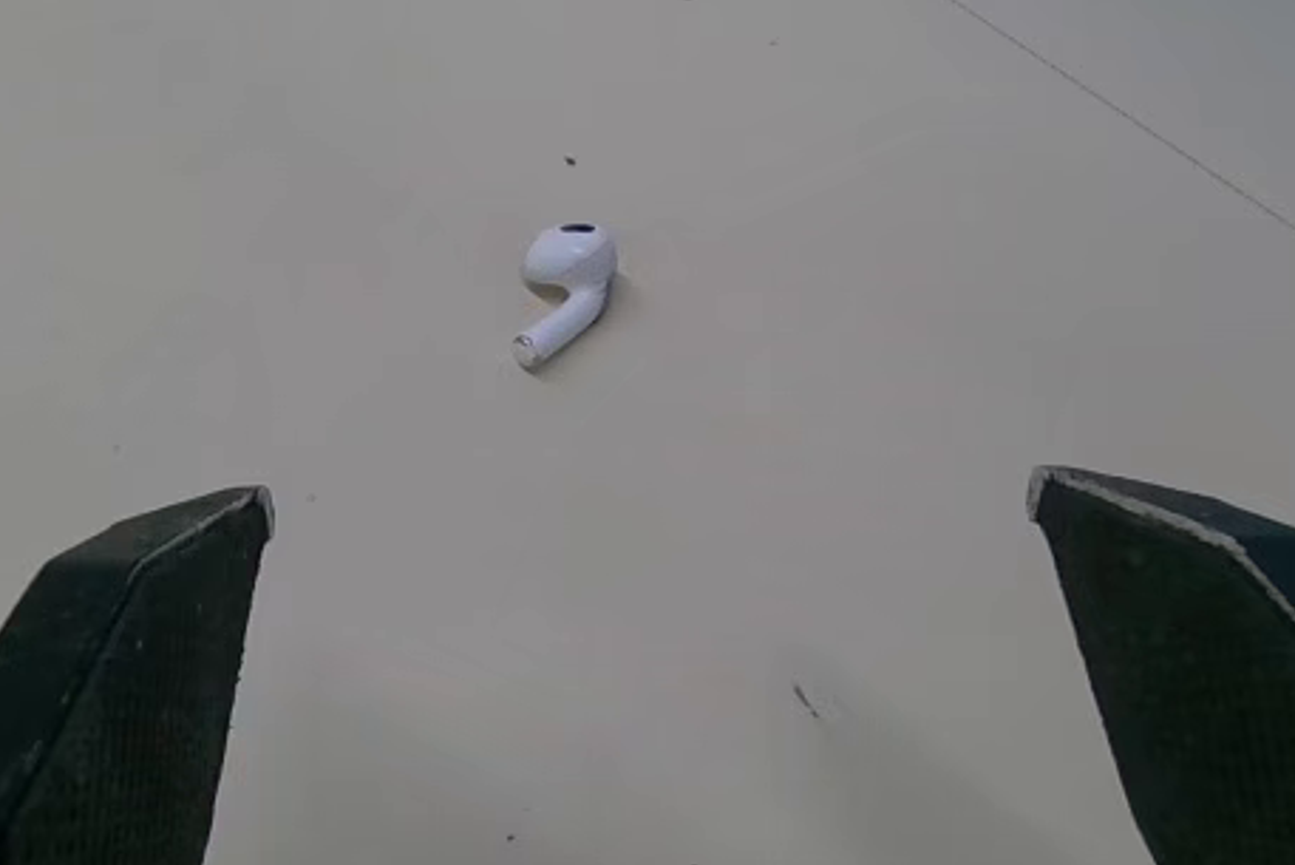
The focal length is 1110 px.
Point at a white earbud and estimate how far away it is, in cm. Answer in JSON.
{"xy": [573, 256], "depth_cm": 20.0}
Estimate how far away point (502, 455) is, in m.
0.195
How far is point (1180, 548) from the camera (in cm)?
8.0
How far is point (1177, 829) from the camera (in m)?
0.079
